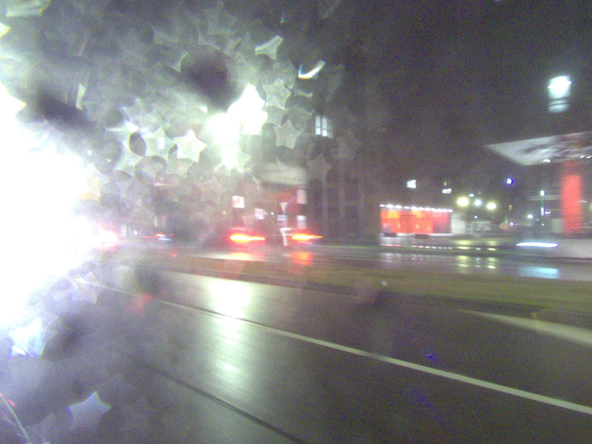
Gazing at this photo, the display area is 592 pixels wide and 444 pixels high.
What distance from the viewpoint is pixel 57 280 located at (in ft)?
37.6

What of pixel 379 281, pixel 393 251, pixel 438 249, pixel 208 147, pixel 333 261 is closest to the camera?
pixel 379 281

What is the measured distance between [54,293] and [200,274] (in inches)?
145

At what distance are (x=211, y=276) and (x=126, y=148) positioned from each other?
146ft

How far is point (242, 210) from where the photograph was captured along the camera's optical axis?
166 ft

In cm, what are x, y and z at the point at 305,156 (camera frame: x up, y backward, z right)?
(193, -1155, 31)

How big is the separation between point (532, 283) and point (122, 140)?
53.1m

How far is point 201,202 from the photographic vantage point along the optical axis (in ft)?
169

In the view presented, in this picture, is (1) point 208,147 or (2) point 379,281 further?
(1) point 208,147

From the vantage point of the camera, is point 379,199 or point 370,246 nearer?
point 370,246

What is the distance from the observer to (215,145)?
4956 cm

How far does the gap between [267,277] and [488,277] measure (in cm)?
528

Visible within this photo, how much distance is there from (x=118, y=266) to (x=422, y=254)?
50.3ft

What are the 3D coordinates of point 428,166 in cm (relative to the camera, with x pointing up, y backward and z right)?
(345, -2391, 841)

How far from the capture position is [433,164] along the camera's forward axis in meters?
23.9

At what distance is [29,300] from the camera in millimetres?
8321

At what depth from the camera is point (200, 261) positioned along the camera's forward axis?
15.1 m

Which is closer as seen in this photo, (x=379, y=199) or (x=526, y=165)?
(x=526, y=165)

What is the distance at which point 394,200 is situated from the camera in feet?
201

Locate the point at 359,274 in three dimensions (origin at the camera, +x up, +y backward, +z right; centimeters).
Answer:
(-134, -993, 168)

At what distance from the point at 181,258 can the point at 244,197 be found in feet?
115

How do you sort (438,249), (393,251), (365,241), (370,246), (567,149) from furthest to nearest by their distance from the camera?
(365,241) > (370,246) > (438,249) > (393,251) > (567,149)

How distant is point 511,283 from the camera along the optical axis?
26.3 feet
